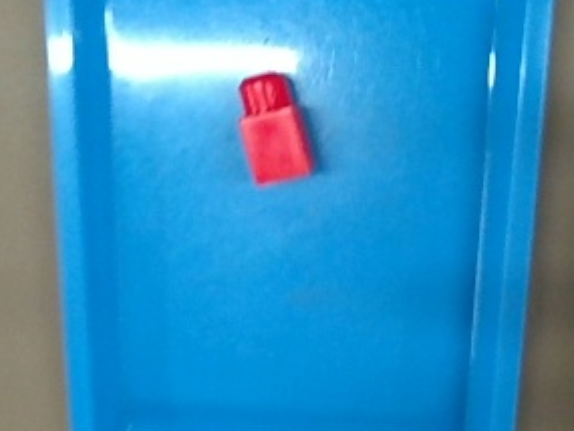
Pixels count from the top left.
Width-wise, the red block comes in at 3.4 centimetres.
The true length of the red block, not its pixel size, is 5.7 centimetres.
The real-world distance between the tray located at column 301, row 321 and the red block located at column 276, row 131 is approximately 11.8 centimetres.
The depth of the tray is 47.3 centimetres.
